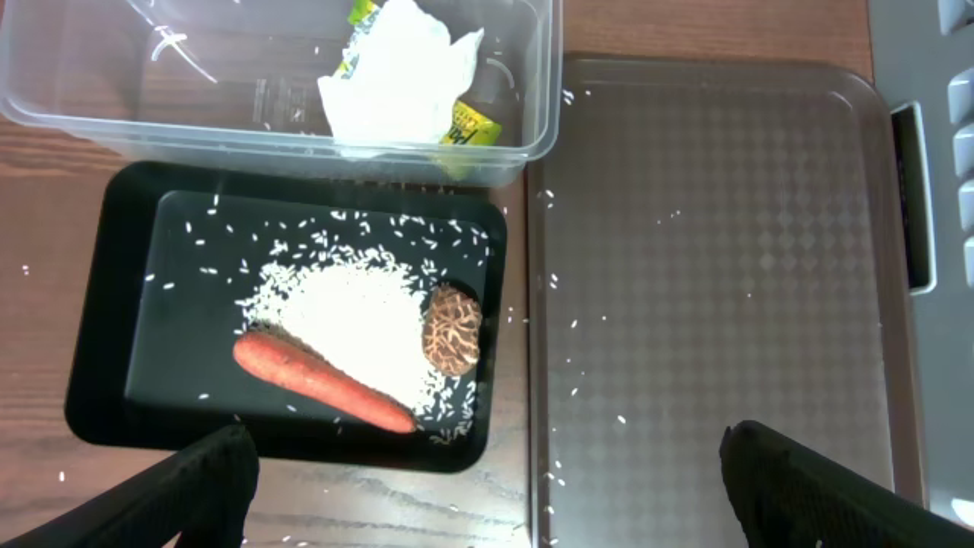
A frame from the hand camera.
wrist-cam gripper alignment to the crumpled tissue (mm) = 62 to the left, then 44 up
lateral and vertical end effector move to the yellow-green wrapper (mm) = 14 to the left, then 6 up
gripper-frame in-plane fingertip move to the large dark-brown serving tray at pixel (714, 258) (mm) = 177 to the right, then 87 down
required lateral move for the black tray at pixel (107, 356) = left
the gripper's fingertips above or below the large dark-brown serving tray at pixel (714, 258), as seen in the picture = below
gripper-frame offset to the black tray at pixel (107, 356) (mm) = 265 to the left, then 128 down, then 207 forward
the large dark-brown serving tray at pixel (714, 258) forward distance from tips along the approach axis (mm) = 284
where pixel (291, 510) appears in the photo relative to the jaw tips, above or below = below
